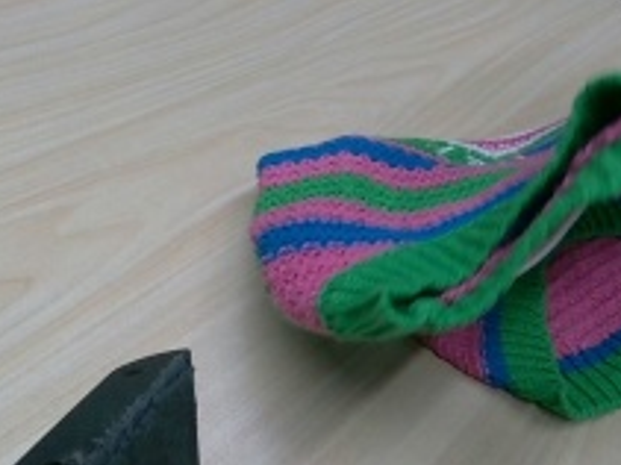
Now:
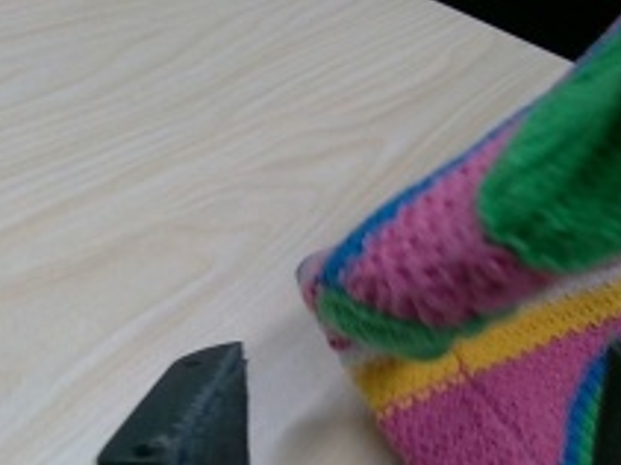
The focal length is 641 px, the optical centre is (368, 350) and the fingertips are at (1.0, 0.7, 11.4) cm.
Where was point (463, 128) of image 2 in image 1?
[519, 60]
